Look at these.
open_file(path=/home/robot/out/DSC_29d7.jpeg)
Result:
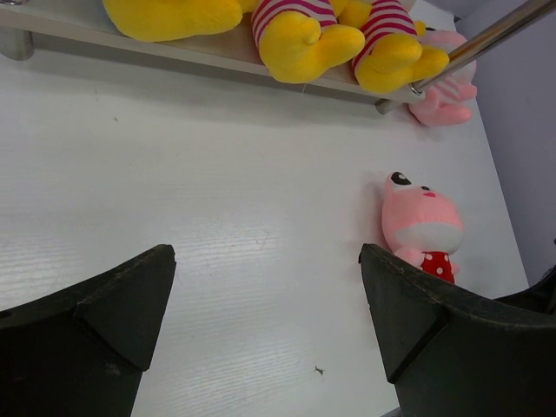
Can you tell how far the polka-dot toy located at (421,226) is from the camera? Roughly 399 mm.
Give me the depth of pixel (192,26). Roughly 254 mm.
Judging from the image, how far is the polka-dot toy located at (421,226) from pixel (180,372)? Roughly 301 mm.
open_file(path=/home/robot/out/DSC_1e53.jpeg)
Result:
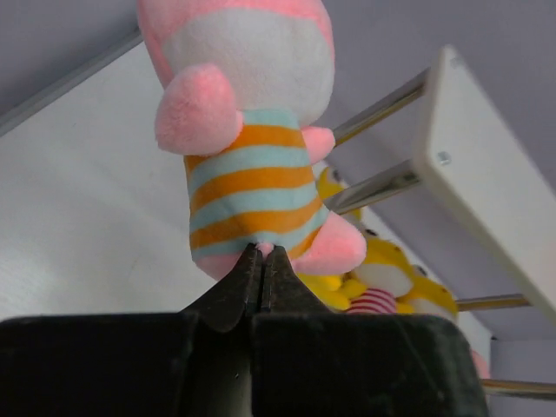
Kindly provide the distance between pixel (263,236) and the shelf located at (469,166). Roughly 237 mm.
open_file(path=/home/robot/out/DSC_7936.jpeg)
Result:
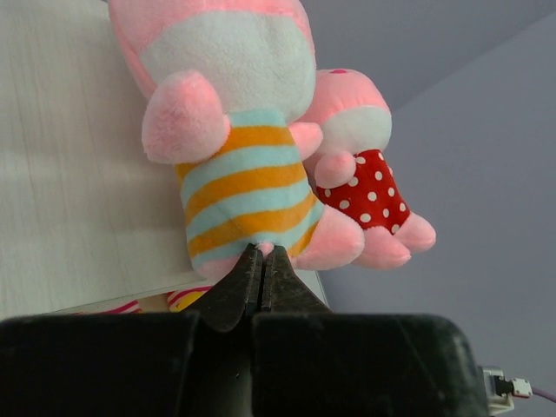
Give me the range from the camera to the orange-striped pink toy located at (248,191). Roughly 144 mm.
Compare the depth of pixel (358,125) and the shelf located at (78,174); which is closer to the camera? The shelf located at (78,174).
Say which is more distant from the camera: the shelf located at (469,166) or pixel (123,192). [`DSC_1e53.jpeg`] Pixel (123,192).
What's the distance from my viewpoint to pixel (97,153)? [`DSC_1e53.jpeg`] Roughly 452 mm.
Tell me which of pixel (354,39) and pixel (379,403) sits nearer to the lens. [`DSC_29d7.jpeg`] Pixel (354,39).
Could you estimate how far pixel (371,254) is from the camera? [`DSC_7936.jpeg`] Roughly 264 mm.
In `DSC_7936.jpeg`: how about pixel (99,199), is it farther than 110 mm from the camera Yep.
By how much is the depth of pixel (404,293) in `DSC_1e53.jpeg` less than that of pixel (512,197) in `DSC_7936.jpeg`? 91 mm.
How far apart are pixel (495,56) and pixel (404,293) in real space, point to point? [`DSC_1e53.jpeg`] Roughly 372 mm.
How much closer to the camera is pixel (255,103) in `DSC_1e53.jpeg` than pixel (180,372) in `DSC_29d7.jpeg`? 143 mm.
